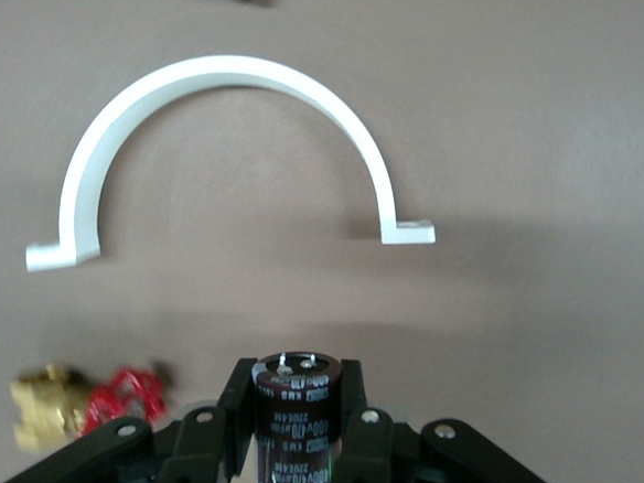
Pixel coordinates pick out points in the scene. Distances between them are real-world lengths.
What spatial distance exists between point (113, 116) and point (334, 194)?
112 millimetres

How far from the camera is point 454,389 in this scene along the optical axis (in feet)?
0.78

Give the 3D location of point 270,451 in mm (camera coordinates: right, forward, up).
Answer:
(-16, 134, -66)

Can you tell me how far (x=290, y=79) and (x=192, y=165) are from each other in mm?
70

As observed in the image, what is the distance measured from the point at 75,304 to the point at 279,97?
0.516ft

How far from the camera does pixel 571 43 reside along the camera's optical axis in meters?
0.21

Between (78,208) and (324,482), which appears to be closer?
(324,482)

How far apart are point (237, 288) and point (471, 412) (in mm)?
148

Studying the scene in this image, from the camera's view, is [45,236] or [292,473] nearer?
[292,473]

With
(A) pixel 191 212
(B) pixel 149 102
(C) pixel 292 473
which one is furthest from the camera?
(A) pixel 191 212

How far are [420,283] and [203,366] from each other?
0.13 meters

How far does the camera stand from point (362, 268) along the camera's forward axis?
0.750 ft

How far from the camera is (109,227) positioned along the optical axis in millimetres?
227

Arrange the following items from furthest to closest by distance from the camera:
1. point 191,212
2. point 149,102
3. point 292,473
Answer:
point 191,212 > point 149,102 > point 292,473

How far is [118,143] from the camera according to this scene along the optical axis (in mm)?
217

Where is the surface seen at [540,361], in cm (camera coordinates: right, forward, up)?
(12.1, 23.5, -6.6)

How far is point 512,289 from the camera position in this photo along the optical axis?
0.23 m

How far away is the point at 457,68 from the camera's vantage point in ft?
0.70

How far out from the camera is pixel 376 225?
0.739 feet

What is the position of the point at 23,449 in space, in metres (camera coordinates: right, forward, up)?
(-0.171, 0.245, -0.119)

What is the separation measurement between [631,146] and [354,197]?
146mm

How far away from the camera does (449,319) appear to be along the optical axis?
0.23m
